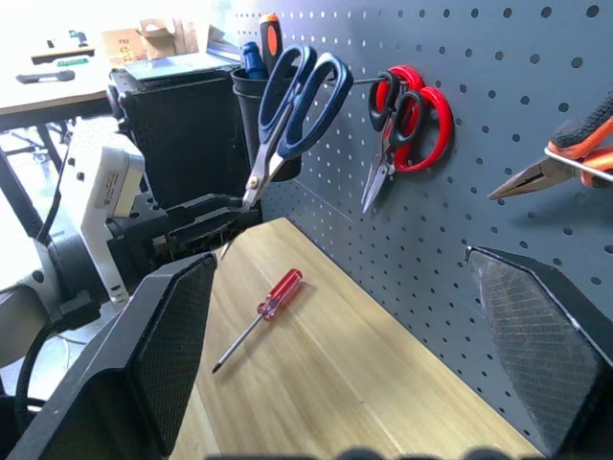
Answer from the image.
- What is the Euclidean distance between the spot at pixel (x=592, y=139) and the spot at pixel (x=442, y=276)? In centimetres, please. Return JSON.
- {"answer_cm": 18.1}
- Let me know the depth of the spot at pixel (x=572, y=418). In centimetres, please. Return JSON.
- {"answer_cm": 6.5}
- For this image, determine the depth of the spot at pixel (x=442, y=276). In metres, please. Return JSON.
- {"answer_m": 0.357}
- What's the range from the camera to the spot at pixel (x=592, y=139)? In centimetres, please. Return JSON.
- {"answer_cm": 20.4}
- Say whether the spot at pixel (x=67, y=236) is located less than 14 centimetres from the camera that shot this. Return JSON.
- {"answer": false}
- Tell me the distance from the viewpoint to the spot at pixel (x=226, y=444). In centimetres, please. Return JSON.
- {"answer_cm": 32.8}
